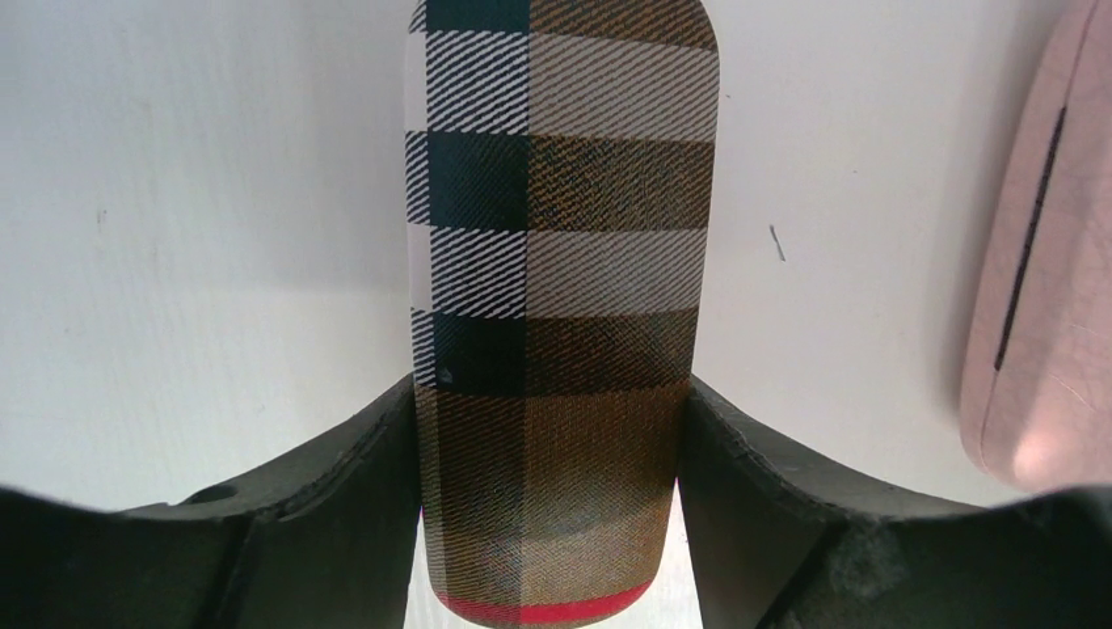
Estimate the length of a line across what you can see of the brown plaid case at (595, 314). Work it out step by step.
Physical size ≈ 5.8 cm
Edge pixels: (412, 314), (696, 314)
Size in pixels = 696 − 412 = 284 px
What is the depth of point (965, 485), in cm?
21.0
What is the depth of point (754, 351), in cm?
18.9
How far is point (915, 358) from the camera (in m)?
0.194
